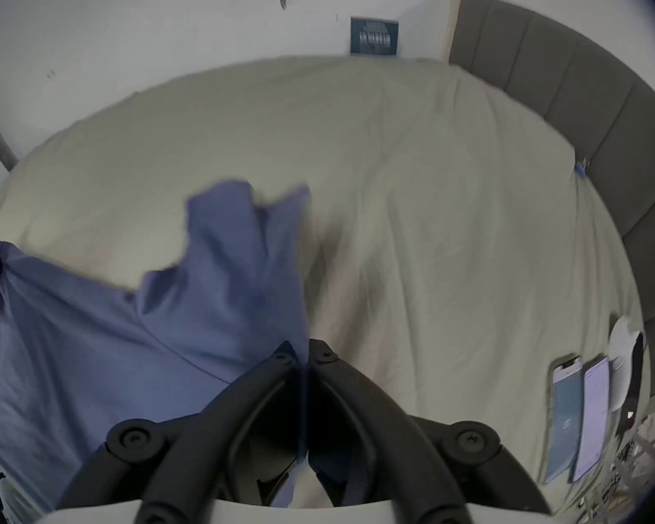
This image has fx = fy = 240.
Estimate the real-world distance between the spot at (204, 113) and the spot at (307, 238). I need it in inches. The actual distance between the spot at (204, 113) and the spot at (307, 238) is close to 13.7 inches.
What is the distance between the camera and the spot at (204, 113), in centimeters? The z-distance from the camera to the spot at (204, 113) is 34.5 centimeters.
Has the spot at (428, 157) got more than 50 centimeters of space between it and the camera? no
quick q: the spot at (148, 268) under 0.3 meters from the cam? yes
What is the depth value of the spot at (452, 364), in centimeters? The z-distance from the camera to the spot at (452, 364) is 17.7 centimeters.
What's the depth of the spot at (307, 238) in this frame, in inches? The spot at (307, 238) has a depth from the camera of 8.8 inches.
